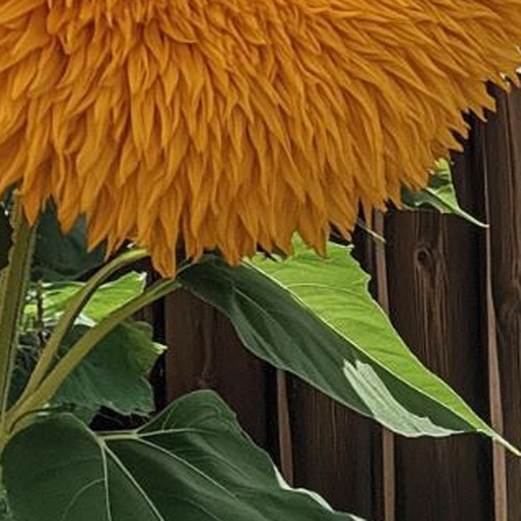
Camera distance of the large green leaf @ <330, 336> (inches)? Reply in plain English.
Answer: It's roughly 38.4 inches from the lens.
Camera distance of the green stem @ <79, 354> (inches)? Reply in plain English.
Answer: It's roughly 36.6 inches from the lens.
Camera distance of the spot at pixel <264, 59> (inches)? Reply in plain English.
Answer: It's roughly 28.1 inches from the lens.
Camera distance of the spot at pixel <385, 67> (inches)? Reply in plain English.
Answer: It's roughly 28.6 inches from the lens.
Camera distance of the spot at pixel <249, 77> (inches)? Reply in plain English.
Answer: It's roughly 28.0 inches from the lens.
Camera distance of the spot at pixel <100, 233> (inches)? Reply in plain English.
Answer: It's roughly 29.1 inches from the lens.
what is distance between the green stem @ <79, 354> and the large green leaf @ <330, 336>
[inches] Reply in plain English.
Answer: About 4.5 inches, straight-line.
